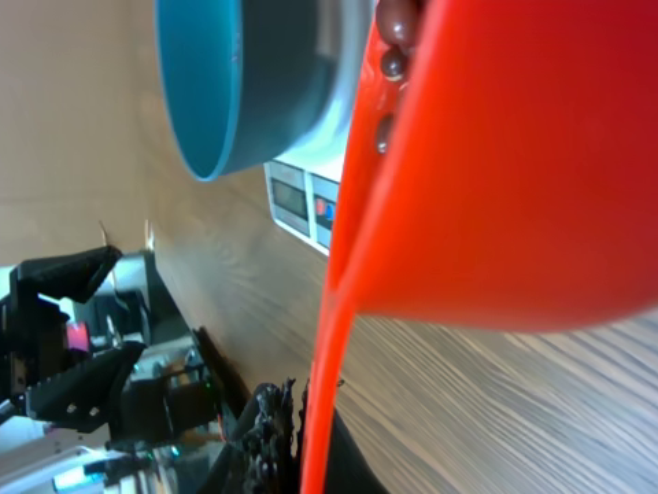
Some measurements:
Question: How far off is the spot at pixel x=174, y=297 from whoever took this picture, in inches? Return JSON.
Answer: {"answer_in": 38.8}

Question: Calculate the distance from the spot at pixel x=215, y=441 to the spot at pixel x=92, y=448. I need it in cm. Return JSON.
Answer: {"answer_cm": 16.3}

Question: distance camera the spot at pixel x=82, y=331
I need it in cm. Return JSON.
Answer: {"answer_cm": 38.6}

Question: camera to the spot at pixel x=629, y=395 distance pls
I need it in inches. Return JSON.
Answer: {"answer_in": 7.1}

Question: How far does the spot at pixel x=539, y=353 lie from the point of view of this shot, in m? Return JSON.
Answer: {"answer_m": 0.211}

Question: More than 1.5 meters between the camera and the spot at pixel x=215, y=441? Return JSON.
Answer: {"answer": false}

